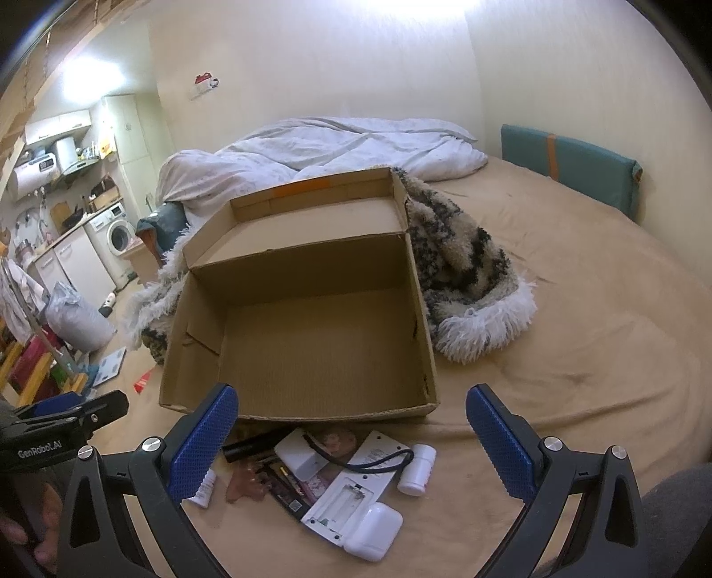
| farthest of the shaggy patterned blanket seen at (467,276) and the point at (506,395) | shaggy patterned blanket seen at (467,276) |
| nearer of the white duvet seen at (334,147) and the black cylinder seen at (249,447) | black cylinder |
| the white case seen at (374,529) observed depth (inches) | 6.6 |
| range the point at (362,308) to the black cylinder seen at (249,447) (inches) | 8.7 |
| the white bottle seen at (418,469) depth from viewpoint (inches) | 8.3 |
| closer: the point at (542,183) or the point at (187,405) | point at (187,405) |
